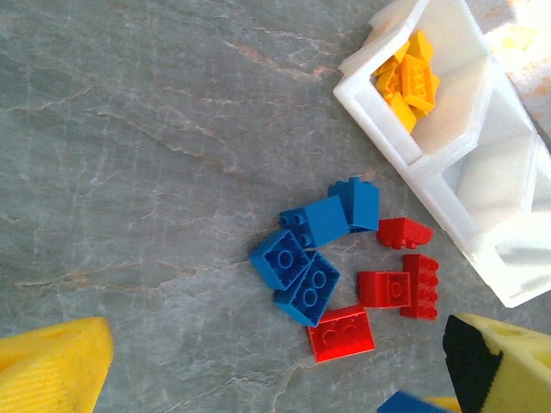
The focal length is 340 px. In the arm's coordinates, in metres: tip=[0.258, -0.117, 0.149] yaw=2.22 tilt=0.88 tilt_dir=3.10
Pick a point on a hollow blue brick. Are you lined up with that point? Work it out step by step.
Hollow blue brick: pixel (280, 260)
Where the gripper would land if it went straight down: (137, 299)
Error right in the picture ≈ 0.097 m
Error up in the picture ≈ 0.025 m
Picture right, in the arm's axes = (cos(yaw), sin(yaw)) = (cos(2.22), sin(2.22)) = (-0.605, 0.797)
Picture up, in the arm's axes = (-sin(yaw), cos(yaw)) = (-0.797, -0.605)
Move = error right × picture right + error up × picture up = 0.097 × (-0.605, 0.797) + 0.025 × (-0.797, -0.605) = (-0.079, 0.062) m
Target = tip + move = (0.258, -0.117) + (-0.079, 0.062) = (0.179, -0.055) m
Distance to move = √((-0.079)² + 0.062²) = 0.100 m
Lined up (within 0.02 m)? 0.100 ≥ 0.02, so no
